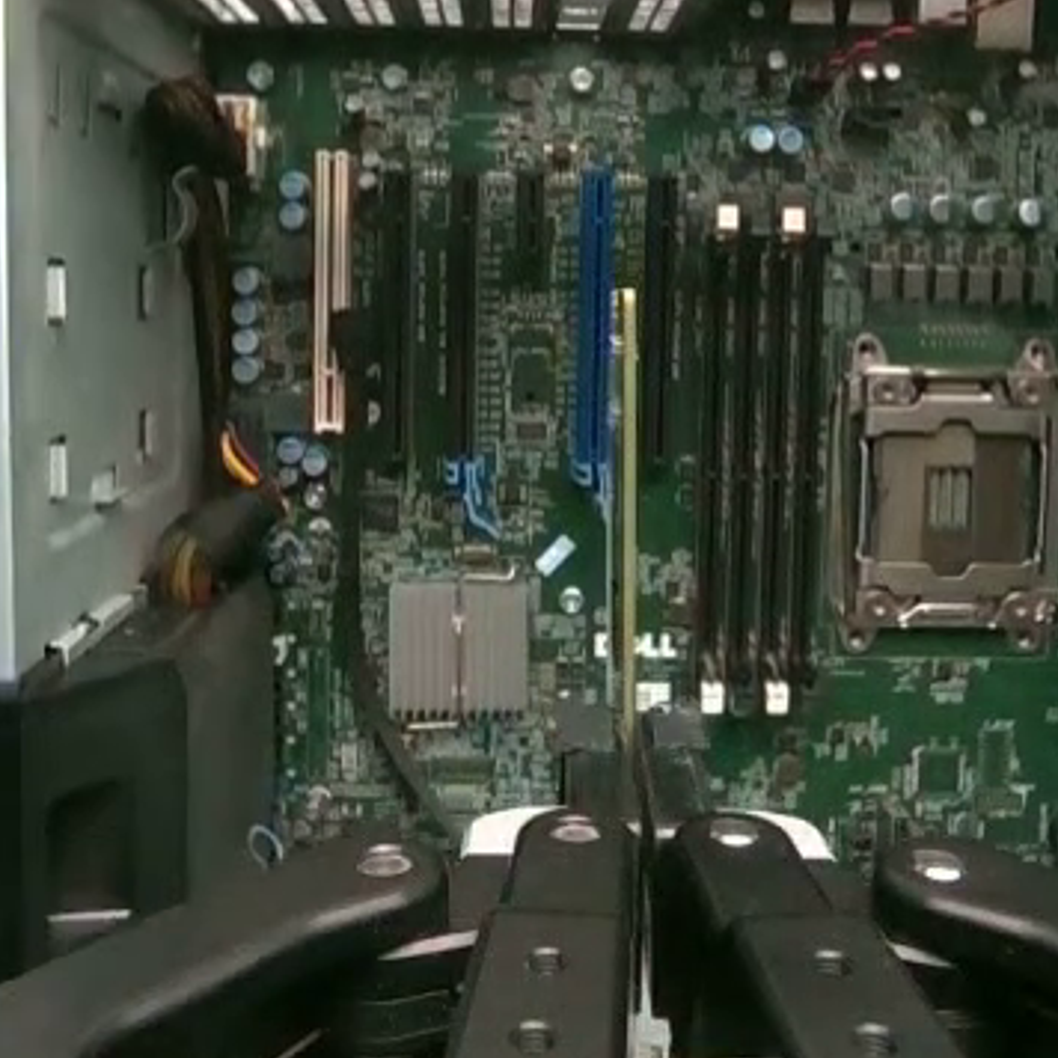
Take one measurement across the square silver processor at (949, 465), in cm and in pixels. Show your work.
True size ≈ 8.3 cm
Endpoints: (949, 372), (949, 628)
Size in the image = 628 − 372 = 256 px
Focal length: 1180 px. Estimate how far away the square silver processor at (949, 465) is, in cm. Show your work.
Distance = focal length × true size ÷ size in the image = 1180 × 8.3 ÷ 256 = 38.3 cm
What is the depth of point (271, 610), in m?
0.354
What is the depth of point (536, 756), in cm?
38.1
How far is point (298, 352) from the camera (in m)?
0.371
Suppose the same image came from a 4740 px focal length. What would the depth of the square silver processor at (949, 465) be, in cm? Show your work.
Distance = focal length × true size ÷ size in the image = 4740 × 8.3 ÷ 256 = 153.7 cm
